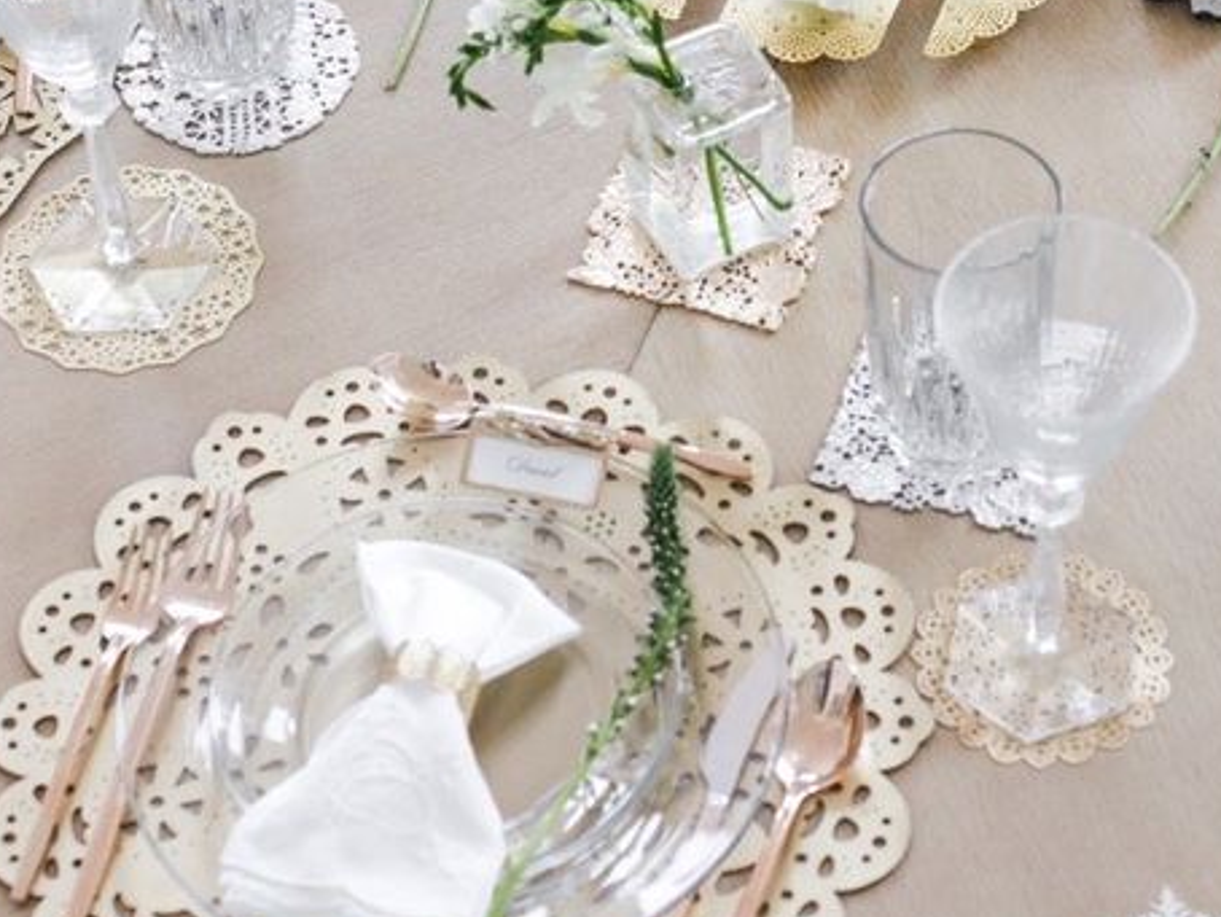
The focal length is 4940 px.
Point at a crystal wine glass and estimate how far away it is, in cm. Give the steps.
Location: (1055, 426)
Opposite edges: (1031, 740), (1074, 213)
Apparent size = √((1074 − 1031)² + (740 − 213)²) = 529 px
Physical size ≈ 20.7 cm
Distance from the camera = focal length × physical size ÷ apparent size = 4940 × 20.7 ÷ 529 = 193.3 cm
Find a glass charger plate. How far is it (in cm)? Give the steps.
Location: (512, 738)
Opposite edges: (162, 781), (778, 708)
Apparent size = √((778 − 162)² + (781 − 708)²) = 620 px
Physical size ≈ 24.4 cm
Distance from the camera = focal length × physical size ÷ apparent size = 4940 × 24.4 ÷ 620 = 194.4 cm
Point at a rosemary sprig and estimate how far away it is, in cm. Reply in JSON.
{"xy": [595, 738], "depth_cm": 190.6}
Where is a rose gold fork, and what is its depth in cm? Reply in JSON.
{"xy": [162, 660], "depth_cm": 196.0}
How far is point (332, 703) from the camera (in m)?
1.943
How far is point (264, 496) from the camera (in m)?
2.021
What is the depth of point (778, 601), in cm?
198.0
